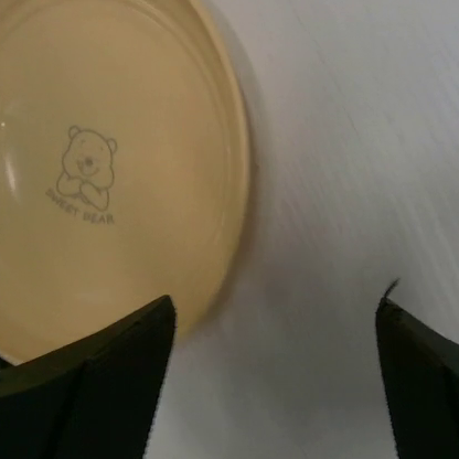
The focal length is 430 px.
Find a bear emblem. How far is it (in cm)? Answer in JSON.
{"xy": [83, 174], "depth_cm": 21.0}
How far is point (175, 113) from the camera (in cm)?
18.9
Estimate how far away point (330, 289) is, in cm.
17.9
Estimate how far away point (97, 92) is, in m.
0.202
